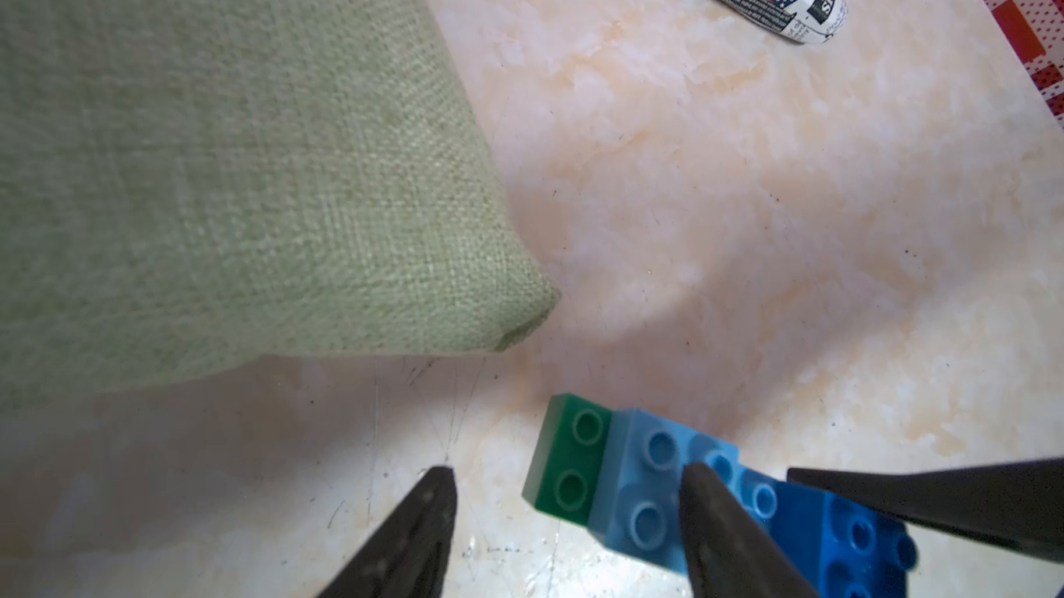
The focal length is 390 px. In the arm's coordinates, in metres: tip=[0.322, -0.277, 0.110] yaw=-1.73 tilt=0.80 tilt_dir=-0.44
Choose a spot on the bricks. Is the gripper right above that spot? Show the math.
Bricks: at (639, 483)
Where the gripper would land: (547, 469)
Offset right in the picture ≈ 0.021 m
Offset up in the picture ≈ -0.002 m
Picture right, in the arm's axes = (cos(yaw), sin(yaw)) = (cos(-1.73), sin(-1.73)) = (-0.159, -0.987)
Picture up, in the arm's axes = (-sin(yaw), cos(yaw)) = (0.987, -0.159)
Move = offset right × picture right + offset up × picture up = 0.021 × (-0.159, -0.987) + (-0.002) × (0.987, -0.159) = (-0.005, -0.020) m
Target = tip + move = (0.322, -0.277) + (-0.005, -0.020) = (0.317, -0.297) m
Distance to move = √((-0.005)² + (-0.020)²) = 0.021 m
Lined up (within 0.02 m)? 0.021 ≥ 0.02, so no
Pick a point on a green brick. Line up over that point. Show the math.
Green brick: at (568, 462)
Where the gripper would land: (547, 469)
Offset right in the picture ≈ 0.006 m
Offset up in the picture ≈ 0.001 m
Picture right, in the arm's axes = (cos(yaw), sin(yaw)) = (cos(-1.73), sin(-1.73)) = (-0.159, -0.987)
Picture up, in the arm's axes = (-sin(yaw), cos(yaw)) = (0.987, -0.159)
Move = offset right × picture right + offset up × picture up = 0.006 × (-0.159, -0.987) + 0.001 × (0.987, -0.159) = (0.000, -0.006) m
Target = tip + move = (0.322, -0.277) + (0.000, -0.006) = (0.322, -0.283) m
Distance to move = √(0.000² + (-0.006)²) = 0.006 m
Lined up already (within 0.02 m)? 0.006 < 0.02, so yes
